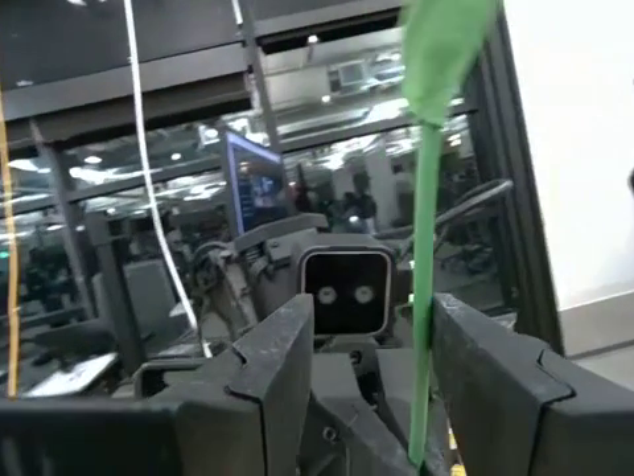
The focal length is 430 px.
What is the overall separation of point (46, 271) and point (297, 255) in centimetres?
351.5

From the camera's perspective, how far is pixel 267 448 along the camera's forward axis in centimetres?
6.0

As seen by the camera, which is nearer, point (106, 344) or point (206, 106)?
point (106, 344)

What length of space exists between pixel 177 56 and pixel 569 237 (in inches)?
121.61

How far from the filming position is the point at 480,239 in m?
3.593

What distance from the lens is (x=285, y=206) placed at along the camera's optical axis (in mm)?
1320

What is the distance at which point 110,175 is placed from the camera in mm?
3105

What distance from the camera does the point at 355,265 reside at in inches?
8.03

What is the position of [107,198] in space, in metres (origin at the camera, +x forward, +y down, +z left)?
(3.110, -0.283, 1.522)

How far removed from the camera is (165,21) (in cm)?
287.6

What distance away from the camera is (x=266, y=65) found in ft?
10.663

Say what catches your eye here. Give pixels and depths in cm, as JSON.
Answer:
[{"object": "stem", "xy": [424, 329], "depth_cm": 10.0}]

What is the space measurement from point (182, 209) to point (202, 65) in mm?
1013

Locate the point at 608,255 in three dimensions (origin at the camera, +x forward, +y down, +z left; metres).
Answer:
(3.130, 0.133, -2.167)

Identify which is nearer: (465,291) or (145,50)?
(145,50)

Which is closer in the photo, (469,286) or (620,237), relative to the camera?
(620,237)

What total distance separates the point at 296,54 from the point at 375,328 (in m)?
3.385

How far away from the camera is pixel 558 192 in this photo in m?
3.125
